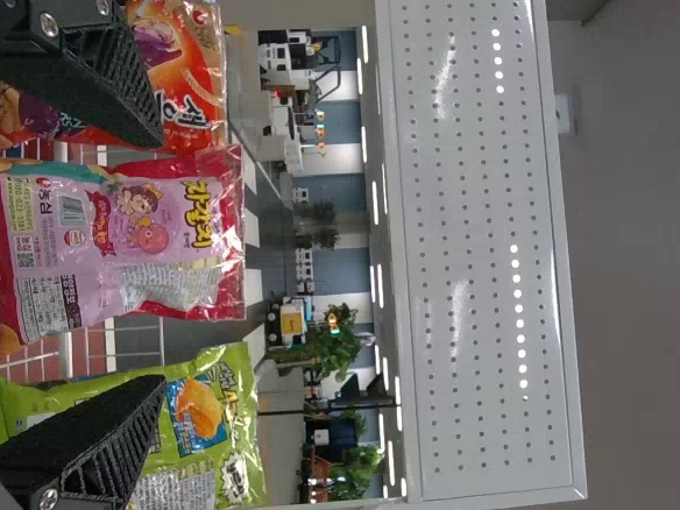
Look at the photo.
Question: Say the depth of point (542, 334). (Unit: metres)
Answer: about 0.485 metres

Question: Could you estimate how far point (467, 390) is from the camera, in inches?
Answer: about 18.8 inches

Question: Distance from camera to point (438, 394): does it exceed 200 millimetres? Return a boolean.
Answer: true

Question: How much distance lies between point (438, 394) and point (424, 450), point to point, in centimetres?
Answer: about 6.0 centimetres

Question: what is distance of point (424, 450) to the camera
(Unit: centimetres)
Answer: about 47.3 centimetres

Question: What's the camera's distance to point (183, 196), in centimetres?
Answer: about 40.4 centimetres

